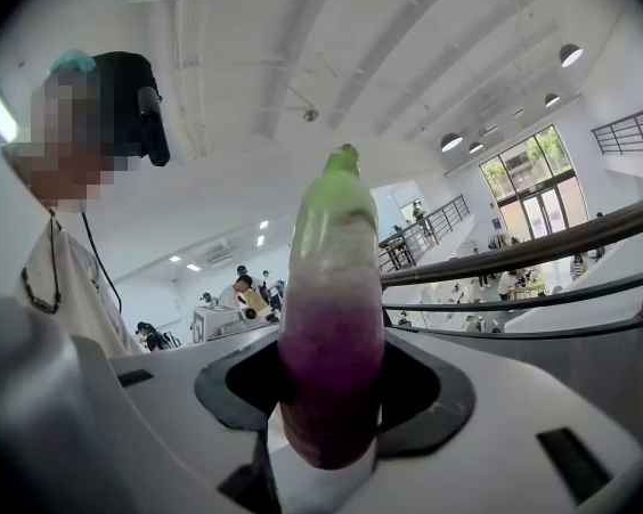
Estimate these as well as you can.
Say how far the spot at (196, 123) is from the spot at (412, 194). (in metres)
5.914 metres.
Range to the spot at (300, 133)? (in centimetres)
289.6 centimetres.
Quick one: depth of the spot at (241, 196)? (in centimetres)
240.1 centimetres.
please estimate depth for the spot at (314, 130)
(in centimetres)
298.1 centimetres.
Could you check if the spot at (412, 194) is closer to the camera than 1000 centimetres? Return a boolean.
True
